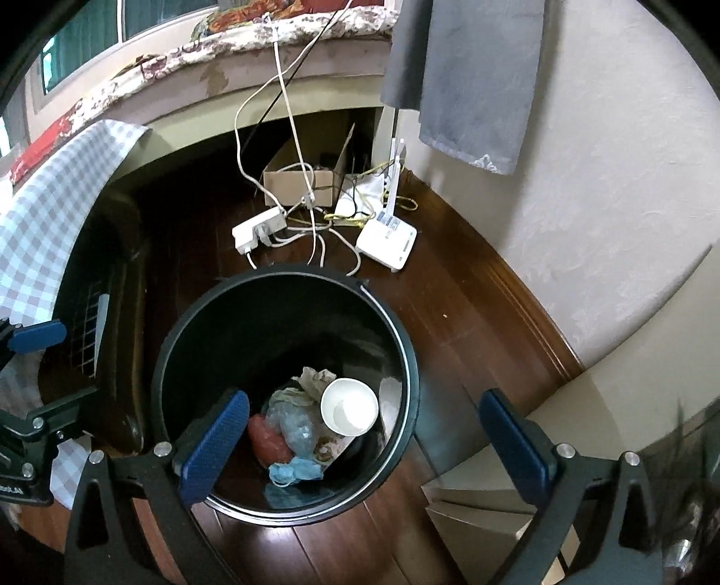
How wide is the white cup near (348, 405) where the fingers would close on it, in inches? about 2.7 inches
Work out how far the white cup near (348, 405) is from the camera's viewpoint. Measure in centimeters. about 32.0 centimeters
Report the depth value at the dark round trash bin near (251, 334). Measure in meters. about 0.319 meters
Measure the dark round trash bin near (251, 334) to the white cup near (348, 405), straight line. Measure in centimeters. about 14.7 centimeters
